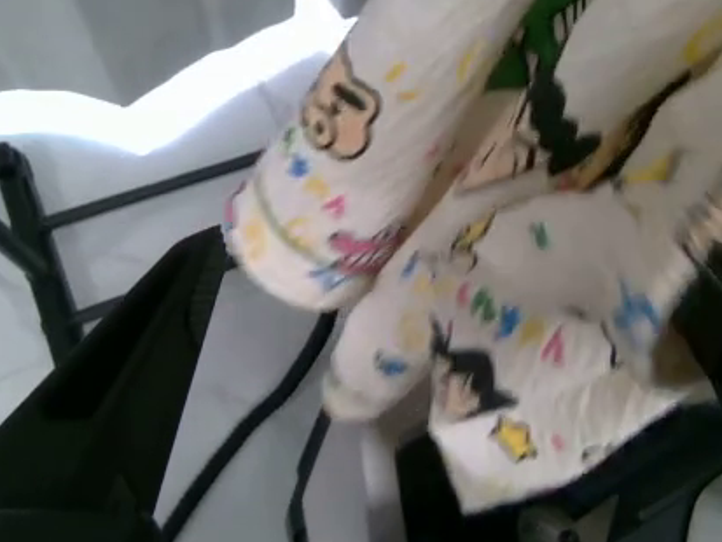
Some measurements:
point x=331, y=490 vs point x=138, y=173 nearer - Point x=331, y=490.
point x=152, y=55 depth (from camera) - 82 centimetres.
depth of point x=14, y=299 - 74 centimetres.
Euclidean distance point x=11, y=275 to point x=152, y=55 - 36 centimetres.
true distance point x=331, y=490 to point x=14, y=299 - 50 centimetres.
sensor-to-point x=55, y=51 distance - 76 centimetres.
estimated depth of point x=184, y=535 - 67 centimetres.
distance from point x=55, y=51 to point x=138, y=173 - 19 centimetres.
